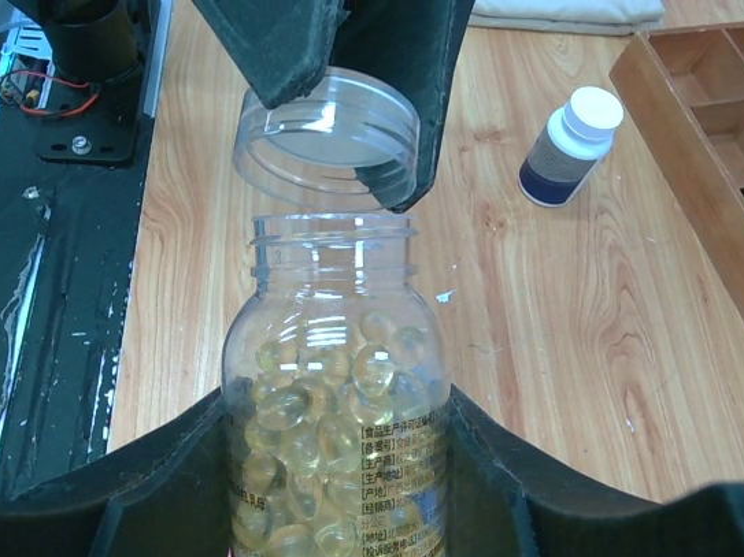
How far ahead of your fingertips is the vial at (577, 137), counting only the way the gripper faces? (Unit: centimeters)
26.6 cm.
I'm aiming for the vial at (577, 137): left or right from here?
Right.
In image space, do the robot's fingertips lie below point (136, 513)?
No.
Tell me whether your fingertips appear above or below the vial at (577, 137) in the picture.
Below.
